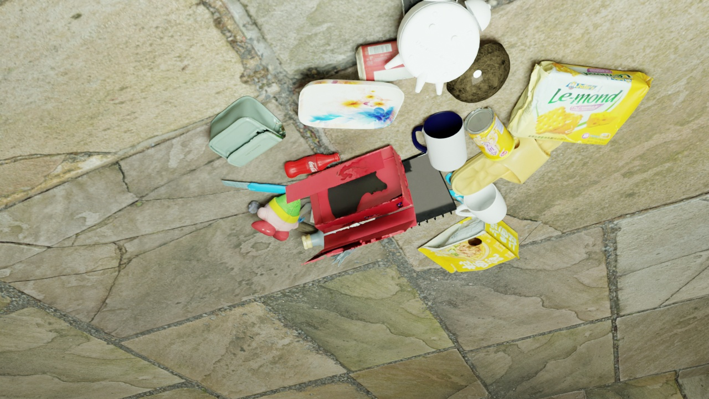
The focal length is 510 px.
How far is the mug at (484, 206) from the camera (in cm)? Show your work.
Edge pixels: (455, 210), (506, 210)
Real size ≈ 12.2 cm
Size in the image = 506 - 455 = 51 px
Depth = focal length · real size / size in the image = 510 · 12.2 / 51 = 122.0 cm
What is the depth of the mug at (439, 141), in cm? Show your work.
Edge pixels: (442, 111), (442, 171)
Real size ≈ 12.4 cm
Size in the image = 171 - 111 = 60 px
Depth = focal length · real size / size in the image = 510 · 12.4 / 60 = 105.4 cm
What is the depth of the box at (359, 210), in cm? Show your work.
Edge pixels: (288, 202), (402, 164)
Real size ≈ 24.3 cm
Size in the image = √((402 - 288)² + (202 - 164)²) = 120 px
Depth = focal length · real size / size in the image = 510 · 24.3 / 120 = 103.3 cm
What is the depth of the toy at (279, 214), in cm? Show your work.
Edge pixels: (248, 208), (301, 208)
Real size ≈ 12.0 cm
Size in the image = 301 - 248 = 53 px
Depth = focal length · real size / size in the image = 510 · 12.0 / 53 = 115.5 cm
